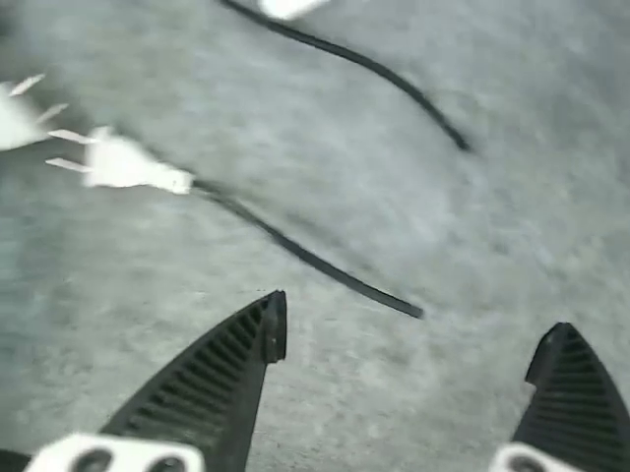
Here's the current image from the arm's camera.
Query: From the camera's point of view, which is nearer: point (38, 168) or point (85, 343)?
Result: Point (38, 168)
Query: Of point (38, 319) and the loose two-prong plug at (123, 164), which sits deeper in the scene?
Result: Point (38, 319)
Query: Can you tell how far point (79, 31) is from the camera? Roughly is fine.
Result: 17cm
Query: How far is point (535, 239) from where the picture was taken? Roughly is fine.
Result: 20cm
Query: Give the depth of point (199, 106) relative to the camera. Roughly is fine.
Result: 18cm
Query: please estimate depth for point (405, 22)
Roughly is fine.
Result: 16cm
Query: Tell me the distance between point (38, 168) and the loose two-prong plug at (123, 164). Roughly is fine.
Result: 4cm
